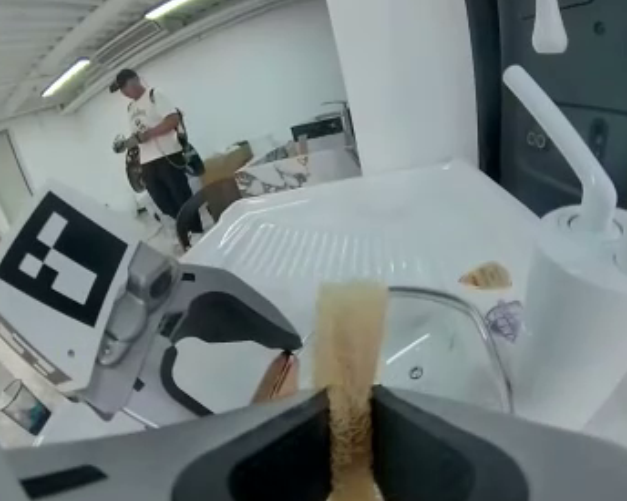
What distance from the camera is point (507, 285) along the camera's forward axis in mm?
202

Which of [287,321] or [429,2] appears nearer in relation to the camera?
[287,321]

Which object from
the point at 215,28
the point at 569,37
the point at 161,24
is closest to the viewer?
the point at 569,37

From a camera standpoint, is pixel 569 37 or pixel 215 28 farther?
pixel 215 28

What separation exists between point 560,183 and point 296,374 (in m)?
0.447

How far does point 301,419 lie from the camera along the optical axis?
0.254ft

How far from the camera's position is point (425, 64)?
411 mm

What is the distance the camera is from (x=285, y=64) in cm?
373.6

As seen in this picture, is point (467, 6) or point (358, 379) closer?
point (358, 379)

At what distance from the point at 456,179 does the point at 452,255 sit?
205mm

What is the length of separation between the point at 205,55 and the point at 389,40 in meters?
4.798

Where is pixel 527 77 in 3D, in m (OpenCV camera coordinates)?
(0.096, -0.082, 0.090)

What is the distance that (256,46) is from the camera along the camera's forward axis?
3.655m

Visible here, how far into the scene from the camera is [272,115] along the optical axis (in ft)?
13.759

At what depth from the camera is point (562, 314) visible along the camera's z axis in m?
0.069

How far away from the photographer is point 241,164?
165.73 inches

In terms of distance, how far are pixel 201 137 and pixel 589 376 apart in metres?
5.399

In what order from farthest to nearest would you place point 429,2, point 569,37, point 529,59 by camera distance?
1. point 429,2
2. point 529,59
3. point 569,37

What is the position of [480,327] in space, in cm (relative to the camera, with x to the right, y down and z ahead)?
(11.7, 5.5, 16.8)

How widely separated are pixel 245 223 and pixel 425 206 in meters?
0.332

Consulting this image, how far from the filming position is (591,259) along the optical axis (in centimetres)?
5.8

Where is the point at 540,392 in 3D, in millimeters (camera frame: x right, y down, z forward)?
(97, 63, 87)

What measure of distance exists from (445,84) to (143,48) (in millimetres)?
5141
